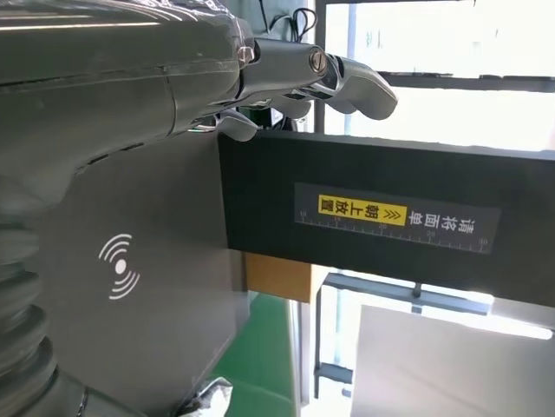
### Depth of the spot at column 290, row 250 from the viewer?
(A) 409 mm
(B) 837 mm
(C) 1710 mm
(A)

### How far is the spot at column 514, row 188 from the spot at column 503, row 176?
13 mm.

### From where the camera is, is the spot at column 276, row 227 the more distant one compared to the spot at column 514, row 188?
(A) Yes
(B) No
(A)

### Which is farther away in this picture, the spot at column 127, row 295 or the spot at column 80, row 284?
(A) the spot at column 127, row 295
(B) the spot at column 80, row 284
(A)

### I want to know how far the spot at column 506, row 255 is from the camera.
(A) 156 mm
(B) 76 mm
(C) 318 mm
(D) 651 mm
(C)

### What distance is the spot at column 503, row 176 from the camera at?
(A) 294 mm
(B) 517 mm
(A)

